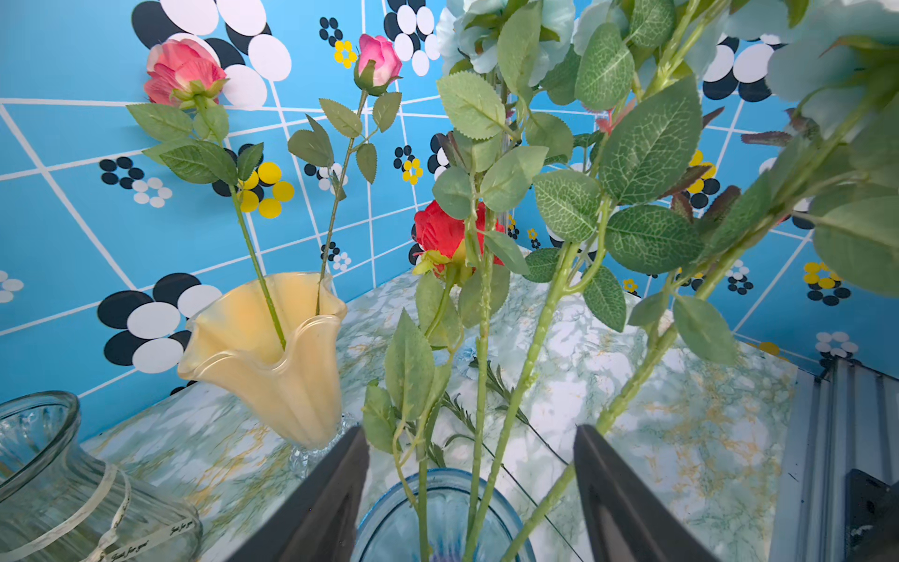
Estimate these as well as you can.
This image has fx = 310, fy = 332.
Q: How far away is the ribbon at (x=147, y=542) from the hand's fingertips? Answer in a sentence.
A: It's 392 mm.
